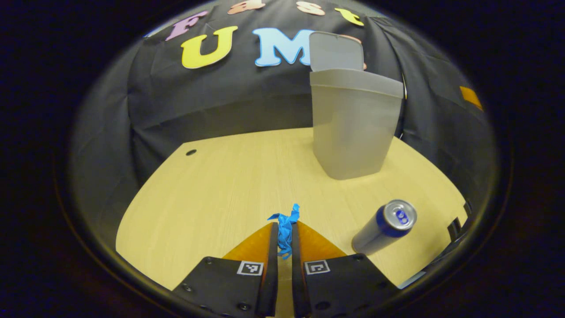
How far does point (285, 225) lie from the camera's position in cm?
13.4

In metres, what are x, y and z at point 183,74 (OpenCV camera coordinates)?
(-0.548, -0.567, 0.498)

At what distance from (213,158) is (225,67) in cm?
53.9

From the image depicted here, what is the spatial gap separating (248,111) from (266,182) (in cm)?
50.8

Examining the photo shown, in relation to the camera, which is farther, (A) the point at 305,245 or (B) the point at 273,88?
(B) the point at 273,88

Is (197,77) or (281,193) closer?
(281,193)

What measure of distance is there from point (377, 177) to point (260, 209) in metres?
0.36

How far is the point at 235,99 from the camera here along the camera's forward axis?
653mm

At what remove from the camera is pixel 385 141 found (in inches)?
12.59

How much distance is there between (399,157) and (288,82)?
674 millimetres

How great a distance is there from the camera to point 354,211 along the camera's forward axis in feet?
0.90

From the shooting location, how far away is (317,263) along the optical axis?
0.07 metres

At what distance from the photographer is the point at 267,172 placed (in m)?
0.44

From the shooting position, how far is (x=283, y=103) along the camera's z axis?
2.275ft

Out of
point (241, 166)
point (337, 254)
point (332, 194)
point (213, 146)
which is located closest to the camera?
point (337, 254)

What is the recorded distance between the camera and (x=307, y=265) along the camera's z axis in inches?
2.50

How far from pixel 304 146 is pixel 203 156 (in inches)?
17.71

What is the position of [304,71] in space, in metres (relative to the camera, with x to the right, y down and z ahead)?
(0.124, -0.541, 0.584)

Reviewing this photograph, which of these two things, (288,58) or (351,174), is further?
(288,58)

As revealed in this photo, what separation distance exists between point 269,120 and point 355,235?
2.355 feet

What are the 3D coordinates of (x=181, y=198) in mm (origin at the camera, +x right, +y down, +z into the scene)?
(-305, 124, 344)

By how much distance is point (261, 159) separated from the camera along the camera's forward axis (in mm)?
516

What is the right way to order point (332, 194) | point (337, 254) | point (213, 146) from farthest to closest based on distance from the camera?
point (213, 146) > point (332, 194) > point (337, 254)
